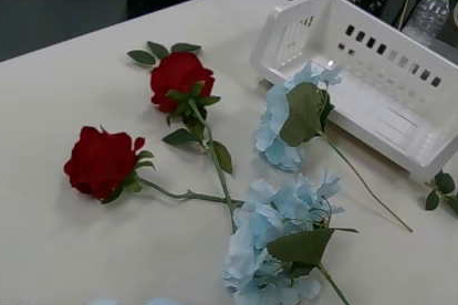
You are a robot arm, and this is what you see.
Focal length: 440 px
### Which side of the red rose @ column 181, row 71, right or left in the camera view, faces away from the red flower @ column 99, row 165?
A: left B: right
B: right

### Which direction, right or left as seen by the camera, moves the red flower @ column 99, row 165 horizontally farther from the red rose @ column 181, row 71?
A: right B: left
B: left

